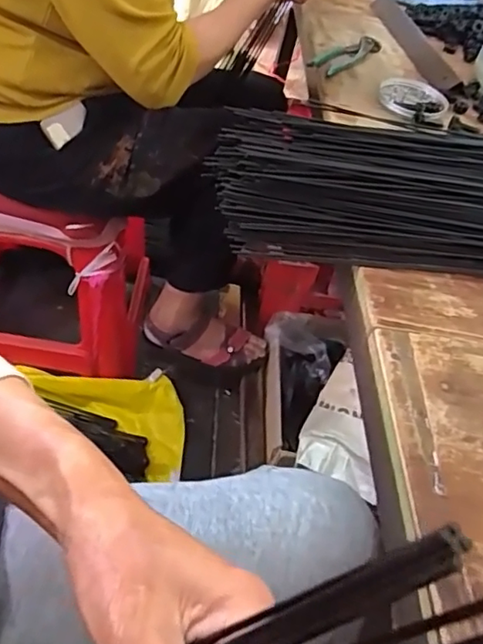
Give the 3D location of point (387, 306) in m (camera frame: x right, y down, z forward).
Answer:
(0.121, -0.017, 0.489)

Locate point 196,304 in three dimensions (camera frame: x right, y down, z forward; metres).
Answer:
(-0.086, -0.039, 1.039)

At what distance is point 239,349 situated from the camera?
1.091 meters

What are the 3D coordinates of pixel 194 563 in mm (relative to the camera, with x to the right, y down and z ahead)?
(-19, 90, 232)

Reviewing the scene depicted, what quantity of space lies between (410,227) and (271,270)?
1.467 ft

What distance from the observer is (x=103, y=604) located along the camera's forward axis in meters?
0.221

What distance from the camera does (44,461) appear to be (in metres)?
0.280

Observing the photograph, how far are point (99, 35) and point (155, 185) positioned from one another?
232 mm

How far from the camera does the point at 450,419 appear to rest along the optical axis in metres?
0.433

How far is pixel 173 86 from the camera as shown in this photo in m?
0.670

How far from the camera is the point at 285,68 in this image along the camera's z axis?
1.161 m

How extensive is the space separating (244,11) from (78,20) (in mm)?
225

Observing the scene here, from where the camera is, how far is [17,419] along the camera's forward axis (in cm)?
29.7

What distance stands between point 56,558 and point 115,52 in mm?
532

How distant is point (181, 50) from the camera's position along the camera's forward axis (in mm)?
654

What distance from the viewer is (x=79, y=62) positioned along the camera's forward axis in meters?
0.695
